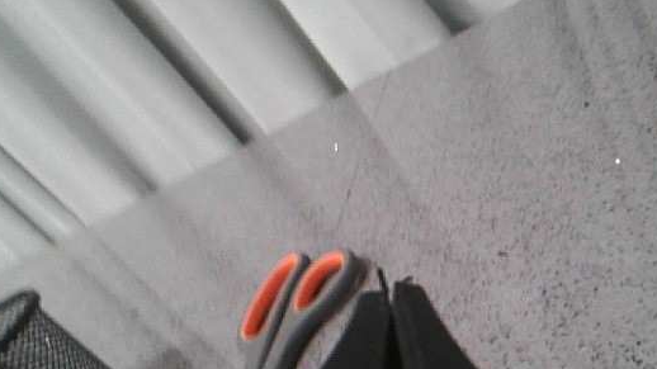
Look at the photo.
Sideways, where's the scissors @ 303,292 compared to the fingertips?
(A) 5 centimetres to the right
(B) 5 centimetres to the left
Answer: B
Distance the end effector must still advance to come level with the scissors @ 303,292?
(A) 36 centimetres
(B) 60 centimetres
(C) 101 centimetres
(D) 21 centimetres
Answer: D
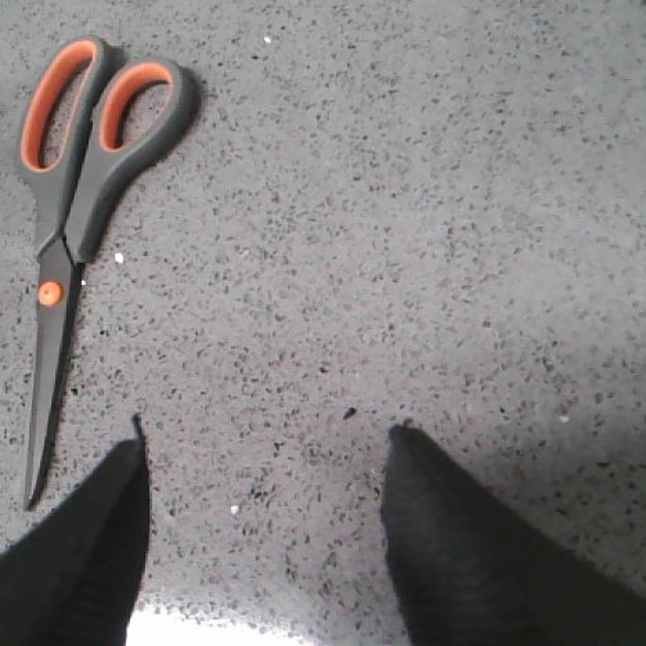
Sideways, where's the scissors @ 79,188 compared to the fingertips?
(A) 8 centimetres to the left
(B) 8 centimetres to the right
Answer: A
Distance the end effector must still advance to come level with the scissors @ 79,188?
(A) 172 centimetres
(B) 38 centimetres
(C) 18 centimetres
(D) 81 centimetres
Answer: C
